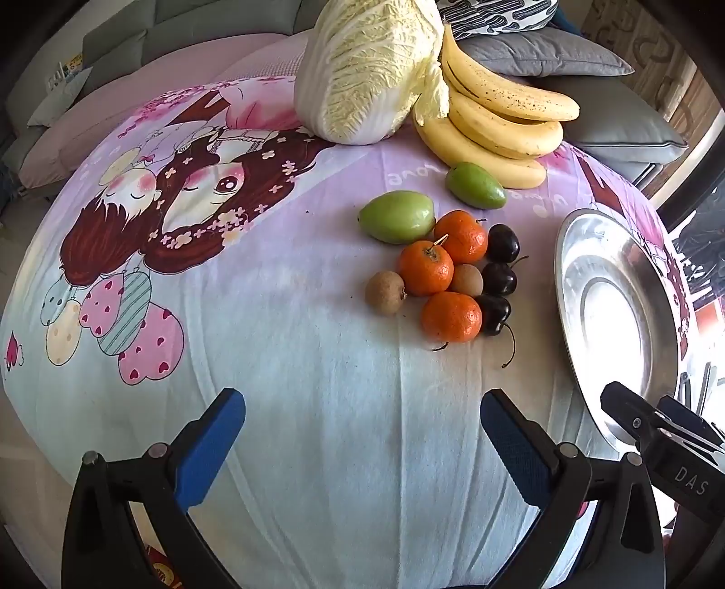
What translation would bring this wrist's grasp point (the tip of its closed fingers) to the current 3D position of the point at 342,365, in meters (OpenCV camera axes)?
(-0.011, -0.002, 0.034)

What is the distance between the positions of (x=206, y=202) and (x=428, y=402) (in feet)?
0.79

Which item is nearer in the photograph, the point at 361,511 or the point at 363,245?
the point at 361,511

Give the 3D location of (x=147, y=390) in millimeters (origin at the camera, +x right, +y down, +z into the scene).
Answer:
(-150, 55, 147)

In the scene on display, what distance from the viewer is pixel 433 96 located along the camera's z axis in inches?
6.16

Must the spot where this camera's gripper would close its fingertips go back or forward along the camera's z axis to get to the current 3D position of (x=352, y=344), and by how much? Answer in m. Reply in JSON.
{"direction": "forward", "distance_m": 0.040}

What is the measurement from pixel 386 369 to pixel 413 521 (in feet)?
0.33

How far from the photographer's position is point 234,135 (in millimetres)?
236

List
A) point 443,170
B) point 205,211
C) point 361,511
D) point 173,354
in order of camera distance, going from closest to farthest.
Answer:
point 361,511 < point 173,354 < point 205,211 < point 443,170

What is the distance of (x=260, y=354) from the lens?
0.17 m

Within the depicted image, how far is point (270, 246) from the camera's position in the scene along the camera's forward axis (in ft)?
0.63

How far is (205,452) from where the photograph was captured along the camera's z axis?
70 mm

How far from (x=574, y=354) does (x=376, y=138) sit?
0.807 feet

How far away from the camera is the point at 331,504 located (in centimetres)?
13.3

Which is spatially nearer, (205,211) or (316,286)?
(316,286)

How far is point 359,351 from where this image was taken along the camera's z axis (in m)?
0.17

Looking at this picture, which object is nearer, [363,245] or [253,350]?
[253,350]

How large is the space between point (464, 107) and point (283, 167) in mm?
176

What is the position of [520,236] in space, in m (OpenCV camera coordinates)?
(0.142, -0.067, 0.213)

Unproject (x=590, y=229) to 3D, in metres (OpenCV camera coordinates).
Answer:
(0.235, -0.085, 0.204)

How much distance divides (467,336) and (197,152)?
309mm

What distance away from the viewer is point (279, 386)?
6.21 inches

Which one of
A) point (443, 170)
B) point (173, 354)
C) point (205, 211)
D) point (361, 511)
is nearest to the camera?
point (361, 511)

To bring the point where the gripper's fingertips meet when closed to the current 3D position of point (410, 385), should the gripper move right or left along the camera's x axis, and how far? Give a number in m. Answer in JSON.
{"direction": "right", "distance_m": 0.030}

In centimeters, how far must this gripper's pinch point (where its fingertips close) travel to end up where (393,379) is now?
4.0

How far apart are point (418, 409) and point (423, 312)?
60 mm

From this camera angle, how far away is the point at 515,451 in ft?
0.24
